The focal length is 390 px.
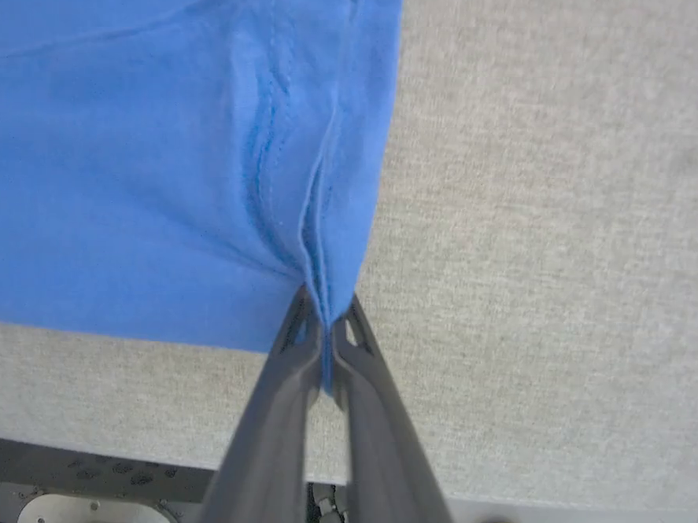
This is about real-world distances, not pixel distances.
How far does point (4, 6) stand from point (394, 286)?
0.559 feet

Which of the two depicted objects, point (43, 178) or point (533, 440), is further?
point (533, 440)

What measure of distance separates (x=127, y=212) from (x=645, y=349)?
19.9cm

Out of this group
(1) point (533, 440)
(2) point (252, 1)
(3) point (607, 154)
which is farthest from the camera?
(1) point (533, 440)

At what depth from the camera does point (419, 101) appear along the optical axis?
5.31 inches

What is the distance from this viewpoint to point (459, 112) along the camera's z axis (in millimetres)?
136

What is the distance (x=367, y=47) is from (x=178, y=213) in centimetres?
8.4

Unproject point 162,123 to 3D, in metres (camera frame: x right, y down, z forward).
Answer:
(-0.063, -0.047, 0.126)

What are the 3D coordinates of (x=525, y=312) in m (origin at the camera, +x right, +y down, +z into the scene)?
(0.065, 0.019, 0.150)

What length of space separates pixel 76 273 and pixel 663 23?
22.6 centimetres

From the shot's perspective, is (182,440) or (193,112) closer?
(193,112)

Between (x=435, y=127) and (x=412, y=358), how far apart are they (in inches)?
3.33

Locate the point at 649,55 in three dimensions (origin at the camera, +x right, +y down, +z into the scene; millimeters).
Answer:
(104, -71, 139)

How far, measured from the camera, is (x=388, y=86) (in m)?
0.129

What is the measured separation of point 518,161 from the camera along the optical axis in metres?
0.140

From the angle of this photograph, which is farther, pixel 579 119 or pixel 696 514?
pixel 696 514

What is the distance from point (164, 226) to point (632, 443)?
0.202m

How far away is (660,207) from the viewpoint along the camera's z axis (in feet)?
0.482

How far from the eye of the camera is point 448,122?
13.7 centimetres

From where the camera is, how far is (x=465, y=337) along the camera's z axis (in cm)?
15.1

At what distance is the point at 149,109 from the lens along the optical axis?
125 mm

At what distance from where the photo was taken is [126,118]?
125mm

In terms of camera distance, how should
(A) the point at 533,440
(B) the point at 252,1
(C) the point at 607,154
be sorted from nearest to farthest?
(B) the point at 252,1, (C) the point at 607,154, (A) the point at 533,440
